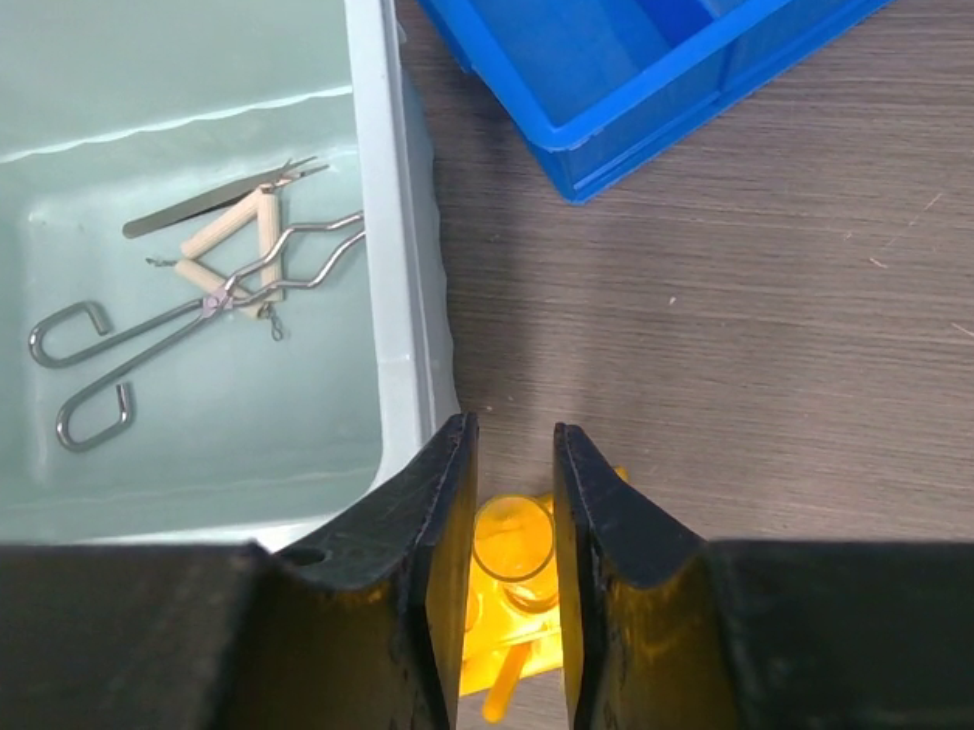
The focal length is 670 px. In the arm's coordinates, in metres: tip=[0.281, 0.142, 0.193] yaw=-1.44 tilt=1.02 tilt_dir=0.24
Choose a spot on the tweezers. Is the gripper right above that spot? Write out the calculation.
Tweezers: pixel (224, 196)
Spot straight below the gripper: (584, 441)
Offset right in the picture ~ -0.190 m
Offset up in the picture ~ 0.129 m
Picture right, in the arm's axes = (cos(yaw), sin(yaw)) = (cos(-1.44), sin(-1.44)) = (0.130, -0.991)
Picture up, in the arm's axes = (-sin(yaw), cos(yaw)) = (0.991, 0.130)
Move = offset right * picture right + offset up * picture up = -0.190 * (0.130, -0.991) + 0.129 * (0.991, 0.130) = (0.103, 0.205) m
Target = tip + move = (0.281, 0.142) + (0.103, 0.205) = (0.384, 0.347) m
Distance to move = sqrt(0.103**2 + 0.205**2) = 0.229 m
Lined up (within 0.02 m)? 0.229 >= 0.02, so no
